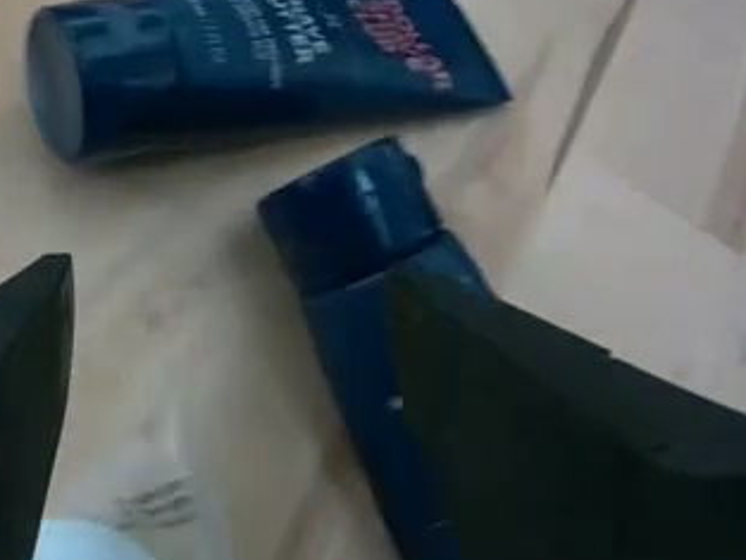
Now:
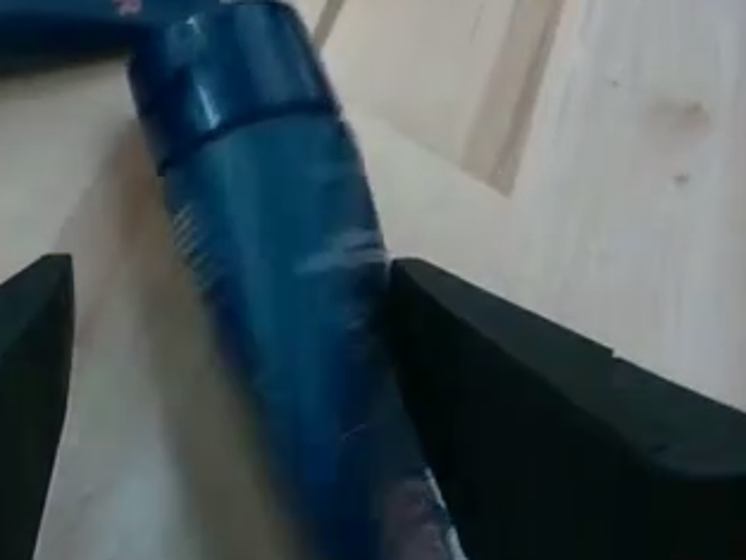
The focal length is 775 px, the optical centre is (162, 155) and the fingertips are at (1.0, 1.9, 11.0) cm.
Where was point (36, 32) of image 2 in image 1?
[383, 103]
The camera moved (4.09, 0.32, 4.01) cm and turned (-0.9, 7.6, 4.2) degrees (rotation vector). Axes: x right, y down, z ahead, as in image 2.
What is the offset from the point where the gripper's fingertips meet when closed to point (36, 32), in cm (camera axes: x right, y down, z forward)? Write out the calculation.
Match in image 1: (383, 103)
Lens distortion: small
With the camera's turn undone = (383, 103) rotated by (0.9, -7.6, -4.2) degrees = (271, 80)
Parallax in x = 271 − 36 = 235 px
Pixels from centre = 271 − 162 = 109 px
Depth = (focal length × move right − pixels from centre × move ahead) / parallax = (775 × 4.09 − 109 × 4.01) / 235 = (3169.75 − 437.09) / 235 = 2732.66 / 235 = 11.6 cm
Right of the camera = (x − centre x) × depth / focal length = (36 − 162) × 11.6 / 775 = -1.9 cm
Down from the camera = (y − centre y) × depth / focal length = (32 − 155) × 11.6 / 775 = -1.8 cm
From the fingertips = (right, down, depth) − fingertips = (-1.9, -1.8, 11.6) − (1.0, 1.9, 11.0) = (-2.9, -3.7, 0.6) cm
Is that point where the fingertips would close? no
